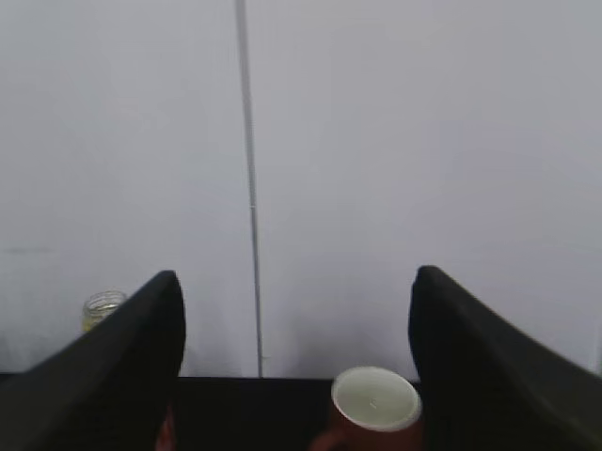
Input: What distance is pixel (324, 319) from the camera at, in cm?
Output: 55 centimeters
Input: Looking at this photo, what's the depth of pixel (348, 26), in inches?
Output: 17 inches
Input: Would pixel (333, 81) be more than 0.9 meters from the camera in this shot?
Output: no
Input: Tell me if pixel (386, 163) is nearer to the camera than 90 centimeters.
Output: yes
